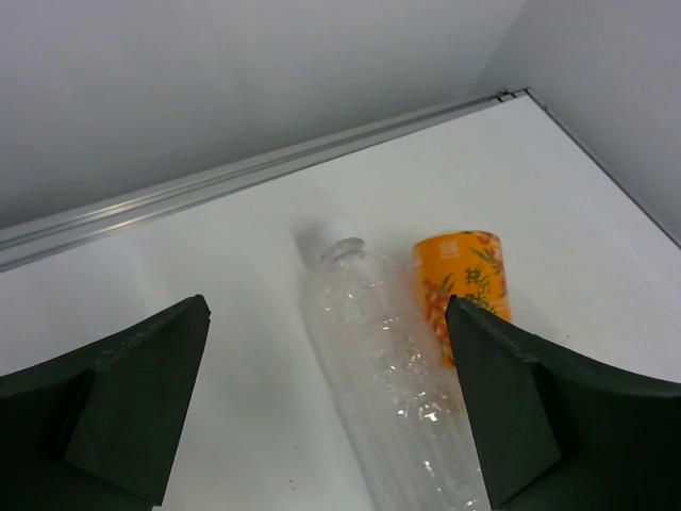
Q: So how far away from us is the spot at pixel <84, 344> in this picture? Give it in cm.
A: Maybe 24.8 cm.
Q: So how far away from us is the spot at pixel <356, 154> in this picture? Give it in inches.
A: It's about 15.5 in away.
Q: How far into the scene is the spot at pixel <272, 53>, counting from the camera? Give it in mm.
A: Somewhere near 386 mm.
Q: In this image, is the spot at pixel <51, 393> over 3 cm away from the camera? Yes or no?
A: Yes
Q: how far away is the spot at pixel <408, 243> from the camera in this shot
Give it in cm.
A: The camera is 35.6 cm from the spot at pixel <408, 243>.
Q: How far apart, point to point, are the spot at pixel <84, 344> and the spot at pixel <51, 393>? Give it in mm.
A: Around 208 mm, point to point.
